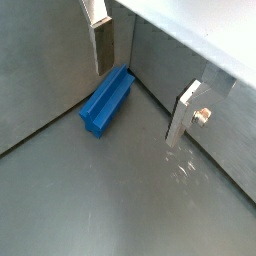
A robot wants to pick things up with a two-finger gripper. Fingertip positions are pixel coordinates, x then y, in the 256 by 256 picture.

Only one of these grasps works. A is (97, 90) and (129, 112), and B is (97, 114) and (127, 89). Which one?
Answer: A

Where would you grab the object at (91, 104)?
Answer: [[97, 85], [131, 121]]

